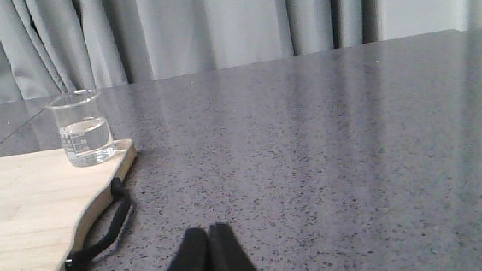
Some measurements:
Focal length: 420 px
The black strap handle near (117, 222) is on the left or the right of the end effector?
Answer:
To reach the black strap handle near (117, 222), the hand has to go left.
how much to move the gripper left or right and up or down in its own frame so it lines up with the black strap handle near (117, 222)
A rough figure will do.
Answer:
To center the black strap handle near (117, 222) on the tool axis, the gripper moves 6 centimeters left and 8 centimeters down.
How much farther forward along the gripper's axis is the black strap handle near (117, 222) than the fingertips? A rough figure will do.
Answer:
In the gripper's forward direction, the gap from the tips to the black strap handle near (117, 222) measures 16 centimeters.
